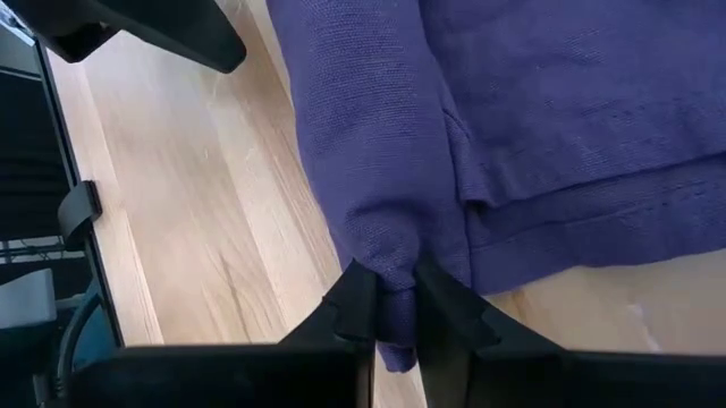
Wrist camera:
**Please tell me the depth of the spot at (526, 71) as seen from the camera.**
Approximately 106 millimeters.

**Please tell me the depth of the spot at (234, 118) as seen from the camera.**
Approximately 150 millimeters.

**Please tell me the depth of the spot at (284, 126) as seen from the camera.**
Approximately 138 millimeters.

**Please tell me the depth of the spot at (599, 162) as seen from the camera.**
Approximately 95 millimeters.

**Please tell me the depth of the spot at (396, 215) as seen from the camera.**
Approximately 102 millimeters.

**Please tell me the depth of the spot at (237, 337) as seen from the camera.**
Approximately 156 millimeters.

